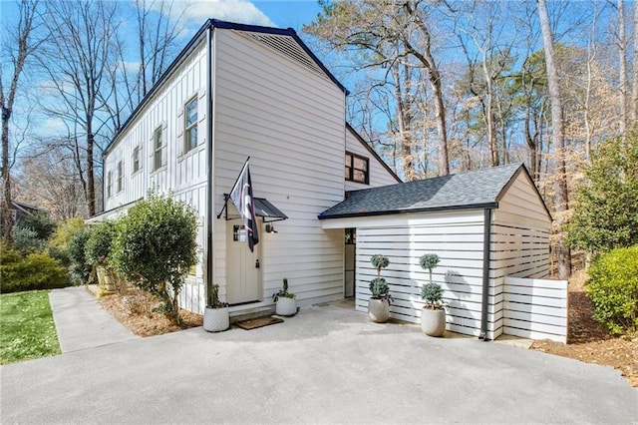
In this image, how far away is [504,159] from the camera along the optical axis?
60.8 ft

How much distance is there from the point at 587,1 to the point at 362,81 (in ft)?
32.0

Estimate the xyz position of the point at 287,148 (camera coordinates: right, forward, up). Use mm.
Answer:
(-783, 7742, 1602)

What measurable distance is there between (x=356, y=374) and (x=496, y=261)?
3.22 metres

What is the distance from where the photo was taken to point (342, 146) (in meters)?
9.29

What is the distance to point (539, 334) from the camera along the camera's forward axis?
17.1 ft

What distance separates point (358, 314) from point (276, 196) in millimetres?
3335

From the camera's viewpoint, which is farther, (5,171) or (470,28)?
(470,28)

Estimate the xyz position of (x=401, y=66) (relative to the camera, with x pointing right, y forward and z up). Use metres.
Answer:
(4.57, 17.28, 8.12)

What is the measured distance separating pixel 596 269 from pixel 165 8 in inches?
996

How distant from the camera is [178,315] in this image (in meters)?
6.22

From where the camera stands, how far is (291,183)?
7.79 metres

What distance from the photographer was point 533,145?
17.5 metres

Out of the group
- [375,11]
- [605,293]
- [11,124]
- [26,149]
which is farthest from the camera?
[26,149]

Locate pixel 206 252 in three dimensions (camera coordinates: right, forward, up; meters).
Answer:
(-2.25, 6.23, -0.81)

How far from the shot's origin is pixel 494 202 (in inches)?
206

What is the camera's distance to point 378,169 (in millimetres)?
11484

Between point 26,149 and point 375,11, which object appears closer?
point 375,11

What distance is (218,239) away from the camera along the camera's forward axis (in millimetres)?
6348

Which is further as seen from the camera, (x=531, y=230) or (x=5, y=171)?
(x=5, y=171)

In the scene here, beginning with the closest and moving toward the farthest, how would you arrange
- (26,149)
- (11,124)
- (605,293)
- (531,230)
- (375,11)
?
1. (605,293)
2. (531,230)
3. (375,11)
4. (11,124)
5. (26,149)

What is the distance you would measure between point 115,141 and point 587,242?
57.0ft

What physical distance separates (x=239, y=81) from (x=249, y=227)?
3.49 metres
